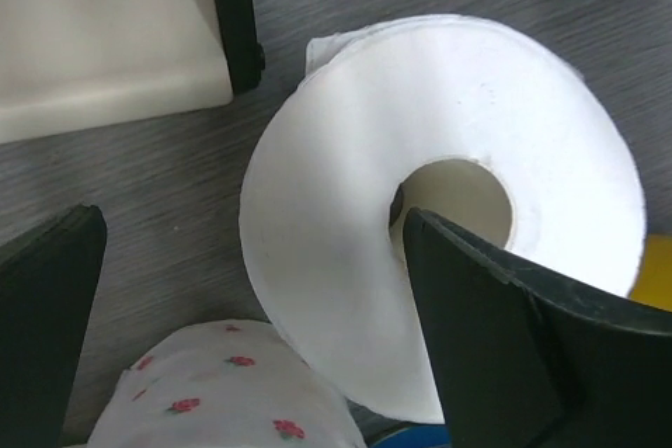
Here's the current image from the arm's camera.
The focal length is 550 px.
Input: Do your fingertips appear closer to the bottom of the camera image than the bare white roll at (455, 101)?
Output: Yep
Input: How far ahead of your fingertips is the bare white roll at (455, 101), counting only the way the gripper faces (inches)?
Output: 1.0
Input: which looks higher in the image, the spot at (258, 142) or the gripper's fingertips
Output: The spot at (258, 142)
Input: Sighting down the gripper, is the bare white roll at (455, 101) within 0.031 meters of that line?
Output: Nope
